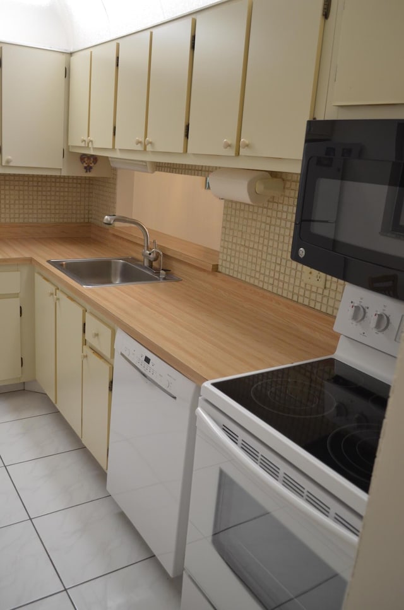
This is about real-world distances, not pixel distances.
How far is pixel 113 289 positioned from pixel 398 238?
145 cm

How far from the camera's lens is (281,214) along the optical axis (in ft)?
6.97

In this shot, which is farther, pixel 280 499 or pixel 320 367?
pixel 320 367

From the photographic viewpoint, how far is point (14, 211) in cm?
347

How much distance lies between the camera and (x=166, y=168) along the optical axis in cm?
282

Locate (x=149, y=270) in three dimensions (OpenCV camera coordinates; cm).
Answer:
(-29, -18, 282)

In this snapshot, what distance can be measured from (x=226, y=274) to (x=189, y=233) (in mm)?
560

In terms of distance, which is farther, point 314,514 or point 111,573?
point 111,573

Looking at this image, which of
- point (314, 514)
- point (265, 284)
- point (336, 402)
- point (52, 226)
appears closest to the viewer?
point (314, 514)

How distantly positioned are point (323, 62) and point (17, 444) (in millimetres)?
2238

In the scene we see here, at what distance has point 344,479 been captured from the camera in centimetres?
102

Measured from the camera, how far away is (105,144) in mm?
2764

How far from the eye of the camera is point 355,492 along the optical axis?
987mm

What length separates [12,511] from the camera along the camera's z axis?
7.15ft

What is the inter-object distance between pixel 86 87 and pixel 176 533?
2385 mm

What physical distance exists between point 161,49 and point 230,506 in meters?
1.84

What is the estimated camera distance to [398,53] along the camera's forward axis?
122 cm

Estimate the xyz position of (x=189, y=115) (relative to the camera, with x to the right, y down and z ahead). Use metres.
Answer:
(-0.05, -0.76, 2.08)

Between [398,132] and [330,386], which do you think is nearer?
[398,132]

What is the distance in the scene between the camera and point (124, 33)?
2.56 m

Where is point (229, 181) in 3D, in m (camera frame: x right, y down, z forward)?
(0.11, -0.50, 2.09)

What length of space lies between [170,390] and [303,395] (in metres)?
0.47

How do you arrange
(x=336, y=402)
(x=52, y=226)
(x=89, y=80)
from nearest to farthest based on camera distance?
(x=336, y=402)
(x=89, y=80)
(x=52, y=226)
